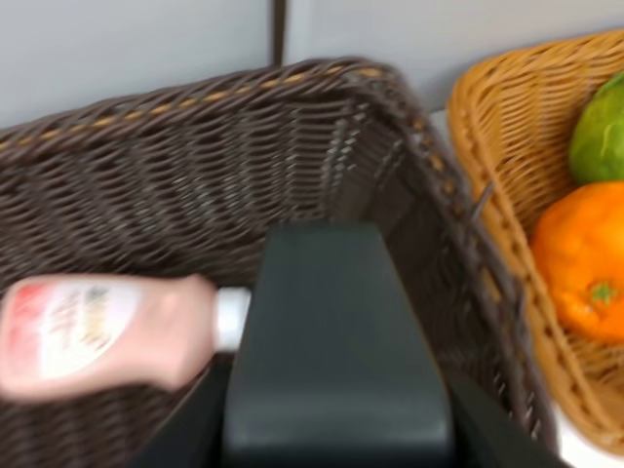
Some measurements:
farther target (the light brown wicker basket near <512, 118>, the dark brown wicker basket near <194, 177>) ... light brown wicker basket
